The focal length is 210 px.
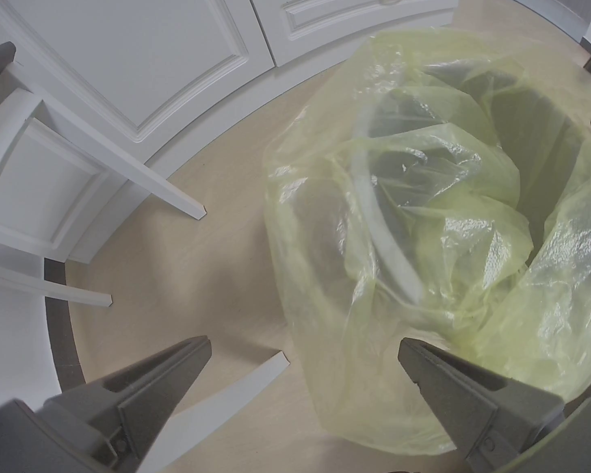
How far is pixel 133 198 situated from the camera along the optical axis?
1.567 ft

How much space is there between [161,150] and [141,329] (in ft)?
1.375

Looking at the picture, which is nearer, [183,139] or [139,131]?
[139,131]

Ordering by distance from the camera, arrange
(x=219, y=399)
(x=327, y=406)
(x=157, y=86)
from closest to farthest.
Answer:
1. (x=219, y=399)
2. (x=327, y=406)
3. (x=157, y=86)

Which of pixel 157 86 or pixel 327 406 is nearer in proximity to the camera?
pixel 327 406

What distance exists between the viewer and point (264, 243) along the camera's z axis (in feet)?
1.251

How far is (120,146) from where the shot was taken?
1.157 ft

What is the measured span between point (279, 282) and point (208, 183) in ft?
0.934

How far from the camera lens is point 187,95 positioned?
364 mm

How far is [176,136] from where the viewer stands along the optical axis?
1.410 ft

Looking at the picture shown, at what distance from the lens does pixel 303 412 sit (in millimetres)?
274

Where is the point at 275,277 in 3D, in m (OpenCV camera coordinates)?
(-0.035, 0.070, 0.357)

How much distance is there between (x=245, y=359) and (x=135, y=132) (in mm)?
499

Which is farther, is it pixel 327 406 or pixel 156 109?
pixel 156 109

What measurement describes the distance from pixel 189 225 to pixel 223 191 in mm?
108

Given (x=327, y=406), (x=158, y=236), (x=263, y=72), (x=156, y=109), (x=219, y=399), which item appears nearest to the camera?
(x=219, y=399)

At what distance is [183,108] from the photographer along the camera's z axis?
380 millimetres

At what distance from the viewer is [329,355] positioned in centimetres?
29.2

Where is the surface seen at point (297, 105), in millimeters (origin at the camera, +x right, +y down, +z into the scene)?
(2, -322, 467)

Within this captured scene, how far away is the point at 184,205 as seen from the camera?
1.259 feet

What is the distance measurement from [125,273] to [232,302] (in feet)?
1.123

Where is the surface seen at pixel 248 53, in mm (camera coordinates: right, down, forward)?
(-104, -387, 354)

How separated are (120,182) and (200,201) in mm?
216
